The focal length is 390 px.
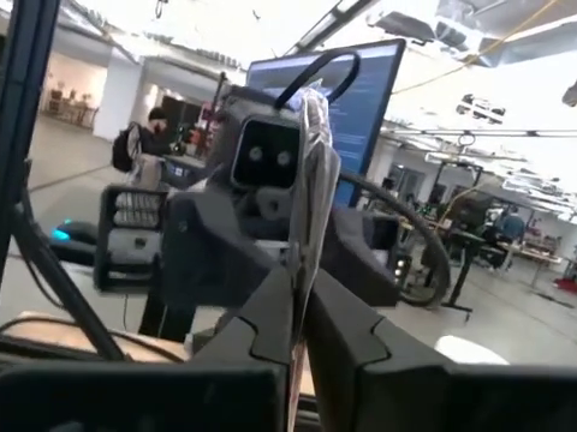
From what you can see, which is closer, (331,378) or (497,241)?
(331,378)

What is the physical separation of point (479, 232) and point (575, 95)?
1846 millimetres

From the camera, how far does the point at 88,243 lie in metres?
0.838

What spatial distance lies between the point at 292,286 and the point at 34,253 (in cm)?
48.3

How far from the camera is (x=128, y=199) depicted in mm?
199

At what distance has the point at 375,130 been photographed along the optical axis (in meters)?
0.823

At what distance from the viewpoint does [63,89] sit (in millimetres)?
4634

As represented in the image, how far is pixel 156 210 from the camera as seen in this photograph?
0.204 metres

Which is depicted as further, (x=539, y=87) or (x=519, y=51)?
(x=539, y=87)

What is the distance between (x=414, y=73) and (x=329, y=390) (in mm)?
4906

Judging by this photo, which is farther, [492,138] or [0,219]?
[492,138]

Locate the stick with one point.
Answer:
[311,180]

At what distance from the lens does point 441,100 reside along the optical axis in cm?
497.7

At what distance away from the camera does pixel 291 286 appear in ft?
0.305

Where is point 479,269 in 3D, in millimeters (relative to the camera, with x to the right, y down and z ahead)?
(2587, 731, 5502)

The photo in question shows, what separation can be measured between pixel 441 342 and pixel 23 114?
0.612 metres

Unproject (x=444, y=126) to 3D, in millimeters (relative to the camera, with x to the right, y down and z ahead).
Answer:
(1928, -1117, 5003)

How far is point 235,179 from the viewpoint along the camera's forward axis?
229 millimetres
